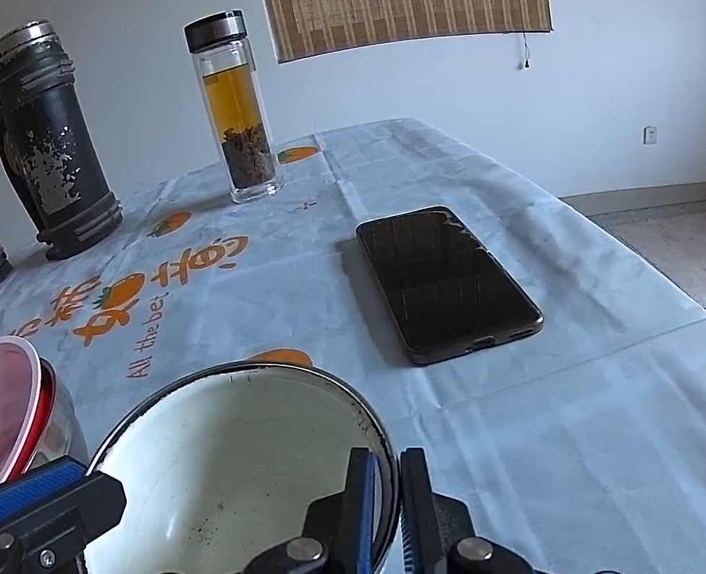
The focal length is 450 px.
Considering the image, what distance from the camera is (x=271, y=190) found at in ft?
1.640

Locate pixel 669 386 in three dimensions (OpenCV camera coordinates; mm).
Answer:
(146, 42, 164)

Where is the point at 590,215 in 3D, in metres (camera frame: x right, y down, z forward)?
(1.204, -0.399, 2.038)

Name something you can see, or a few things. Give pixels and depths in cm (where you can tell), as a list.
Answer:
- glass tea bottle (238, 116)
- tabletop (557, 427): 16.4 cm
- cream enamel bowl (231, 471): 14.9 cm
- black phone (448, 283): 25.8 cm
- worn black thermos (50, 152): 45.6 cm

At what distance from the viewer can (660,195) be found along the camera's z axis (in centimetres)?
200.6

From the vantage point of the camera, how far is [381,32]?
1.606 meters

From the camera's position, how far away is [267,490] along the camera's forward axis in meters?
0.145

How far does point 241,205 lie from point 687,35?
8.206 feet

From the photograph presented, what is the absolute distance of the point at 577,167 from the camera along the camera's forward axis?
1921 mm

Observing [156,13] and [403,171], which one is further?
[156,13]

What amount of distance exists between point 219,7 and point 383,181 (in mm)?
1519

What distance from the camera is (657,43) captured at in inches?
63.23

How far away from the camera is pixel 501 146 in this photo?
185.7 centimetres

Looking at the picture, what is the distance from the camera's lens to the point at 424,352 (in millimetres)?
213

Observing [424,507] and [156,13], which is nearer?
[424,507]

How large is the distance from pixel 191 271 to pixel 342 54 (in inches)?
62.09

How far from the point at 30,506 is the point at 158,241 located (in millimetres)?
404

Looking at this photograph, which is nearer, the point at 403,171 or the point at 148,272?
the point at 148,272
